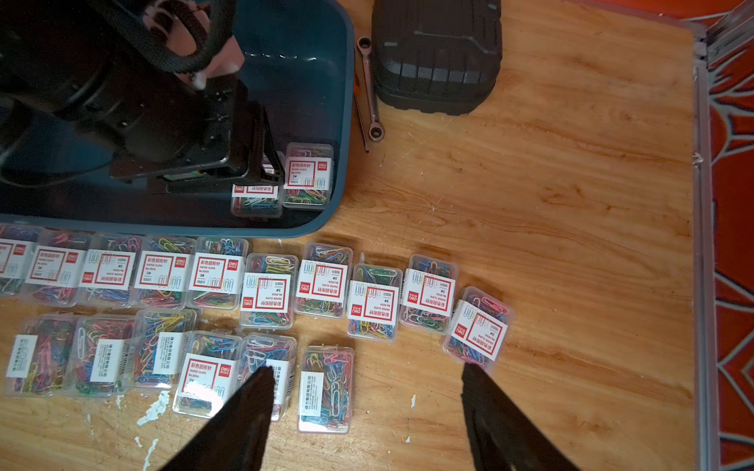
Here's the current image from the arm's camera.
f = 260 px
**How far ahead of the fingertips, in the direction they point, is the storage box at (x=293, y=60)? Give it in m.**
0.33m.

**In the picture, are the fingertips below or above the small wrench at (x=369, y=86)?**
Below.

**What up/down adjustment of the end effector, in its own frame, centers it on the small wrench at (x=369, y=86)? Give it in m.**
0.09m up.

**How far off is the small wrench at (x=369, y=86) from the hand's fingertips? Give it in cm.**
33cm.

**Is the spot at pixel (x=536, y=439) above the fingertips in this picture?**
No.

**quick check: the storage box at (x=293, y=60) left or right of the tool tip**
Left.

